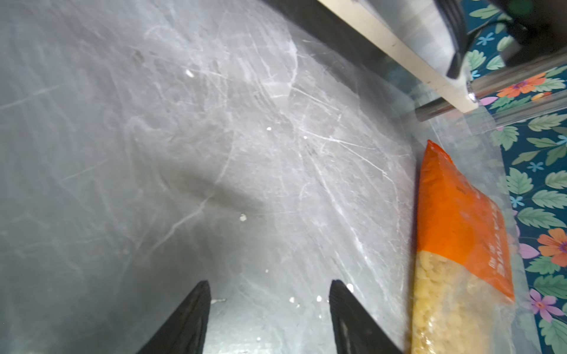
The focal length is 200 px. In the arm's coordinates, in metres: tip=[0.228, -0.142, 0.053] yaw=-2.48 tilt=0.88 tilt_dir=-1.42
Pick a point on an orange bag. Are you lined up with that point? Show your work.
Orange bag: at (463, 288)
Where the gripper would land if lowered straight down: (235, 278)
Error right in the image ≈ 0.264 m
Error up in the image ≈ -0.028 m
Image right, in the arm's axes = (cos(yaw), sin(yaw)) = (cos(-2.48), sin(-2.48)) = (-0.789, -0.614)
Image up, in the arm's axes = (-sin(yaw), cos(yaw)) = (0.614, -0.789)
Move = error right * image right + error up * image up = 0.264 * (-0.789, -0.614) + (-0.028) * (0.614, -0.789) = (-0.225, -0.140) m
Target = tip + move = (0.228, -0.142) + (-0.225, -0.140) = (0.003, -0.282) m
Length of the move = sqrt((-0.225)^2 + (-0.140)^2) = 0.265 m
Lined up (within 0.02 m)? 0.265 >= 0.02, so no
